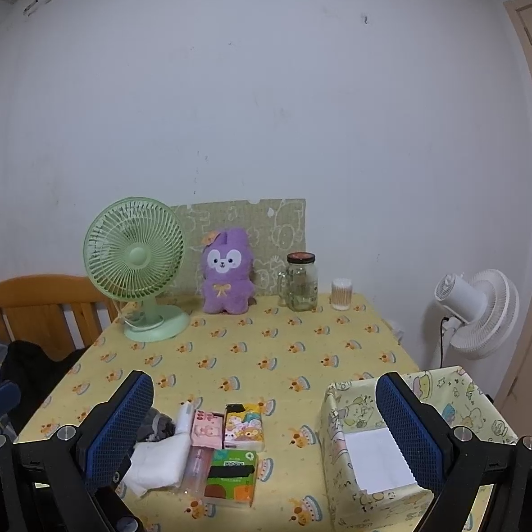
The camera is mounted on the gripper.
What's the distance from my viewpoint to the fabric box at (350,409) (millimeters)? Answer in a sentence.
The fabric box at (350,409) sits about 310 mm away.

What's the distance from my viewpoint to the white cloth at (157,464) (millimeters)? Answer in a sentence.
The white cloth at (157,464) sits about 258 mm away.

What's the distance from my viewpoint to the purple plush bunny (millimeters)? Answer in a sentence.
The purple plush bunny sits about 705 mm away.

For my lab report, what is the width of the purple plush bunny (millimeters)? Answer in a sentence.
I'd put it at 123 mm.

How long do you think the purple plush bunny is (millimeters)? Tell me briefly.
225 mm.

